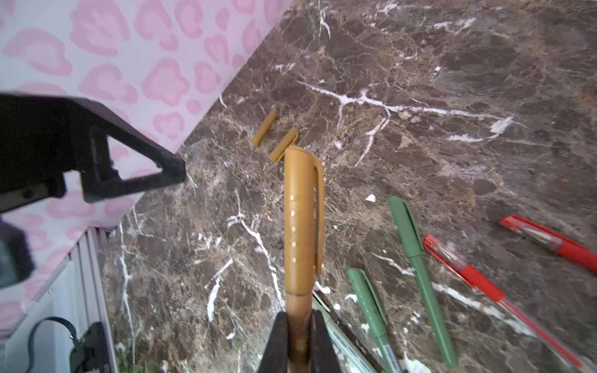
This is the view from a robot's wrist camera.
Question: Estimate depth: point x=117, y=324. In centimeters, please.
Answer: From the lens, point x=117, y=324 is about 34.7 cm away.

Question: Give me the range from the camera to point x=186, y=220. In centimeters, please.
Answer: The depth of point x=186, y=220 is 35.8 cm.

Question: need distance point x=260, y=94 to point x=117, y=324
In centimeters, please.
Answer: In the real scene, point x=260, y=94 and point x=117, y=324 are separated by 44.1 cm, point to point.

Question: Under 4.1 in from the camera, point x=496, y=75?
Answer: nope

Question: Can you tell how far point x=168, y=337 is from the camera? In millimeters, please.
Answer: In this image, the depth of point x=168, y=337 is roughly 296 mm.

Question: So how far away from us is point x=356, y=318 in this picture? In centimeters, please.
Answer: Point x=356, y=318 is at a depth of 20.9 cm.

